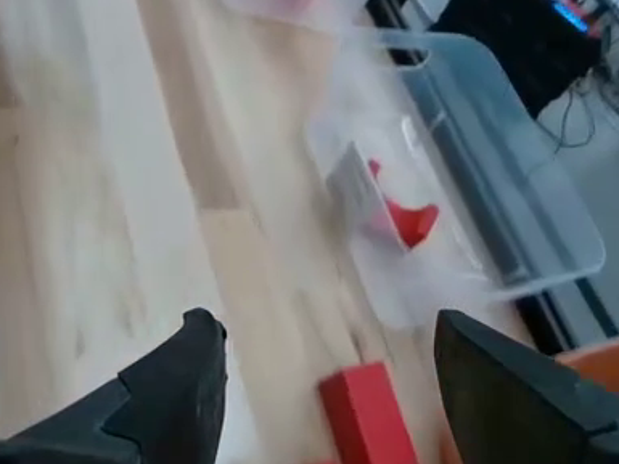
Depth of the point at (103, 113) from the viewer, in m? 0.335 m
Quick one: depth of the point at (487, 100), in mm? 416 mm
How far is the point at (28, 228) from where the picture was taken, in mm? 278 mm
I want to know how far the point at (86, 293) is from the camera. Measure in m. 0.274 m
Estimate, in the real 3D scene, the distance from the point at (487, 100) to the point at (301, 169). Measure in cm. 15.9 cm
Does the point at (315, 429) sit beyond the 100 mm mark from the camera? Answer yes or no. Yes
